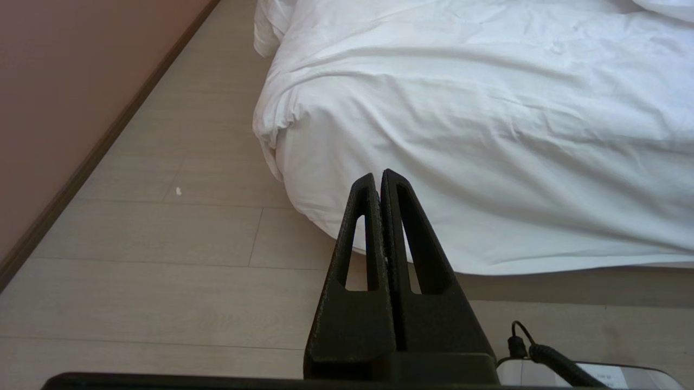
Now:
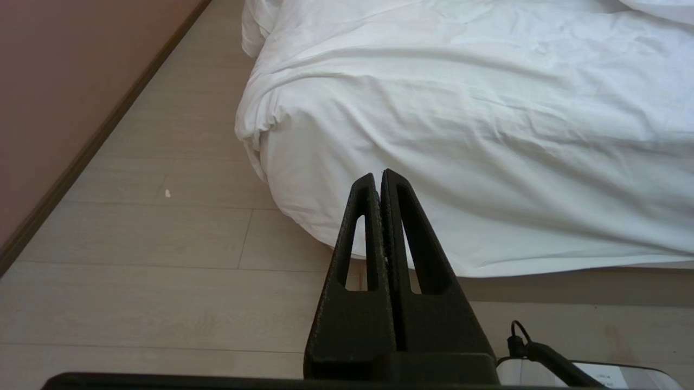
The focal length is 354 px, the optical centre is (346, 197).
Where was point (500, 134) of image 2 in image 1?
[516, 133]
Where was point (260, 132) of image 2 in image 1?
[278, 129]
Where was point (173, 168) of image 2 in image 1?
[184, 167]
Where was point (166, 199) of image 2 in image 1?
[177, 196]
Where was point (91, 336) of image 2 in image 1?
[105, 331]
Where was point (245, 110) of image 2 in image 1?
[264, 108]
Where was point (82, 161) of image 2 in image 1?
[94, 159]
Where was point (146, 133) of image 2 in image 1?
[156, 132]
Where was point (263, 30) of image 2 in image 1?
[277, 30]
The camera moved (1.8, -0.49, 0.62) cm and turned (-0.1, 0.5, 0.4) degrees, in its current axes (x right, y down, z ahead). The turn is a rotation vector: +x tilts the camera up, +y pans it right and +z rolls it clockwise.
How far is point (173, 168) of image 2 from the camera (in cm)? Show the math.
Same point in image 1: (184, 167)
Lens distortion: small
Corrected for the turn = (184, 167) rotated by (0.1, -0.5, -0.4) degrees = (180, 167)
Disparity in x = 180 - 173 = 7 px, too small to triangulate
Depth ≈ 109.8 cm
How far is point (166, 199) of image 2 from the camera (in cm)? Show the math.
Same point in image 1: (177, 196)
Lens distortion: small
Corrected for the turn = (177, 196) rotated by (0.1, -0.5, -0.4) degrees = (173, 197)
Disparity in x = 173 - 166 = 7 px, too small to triangulate
Depth ≈ 101.4 cm
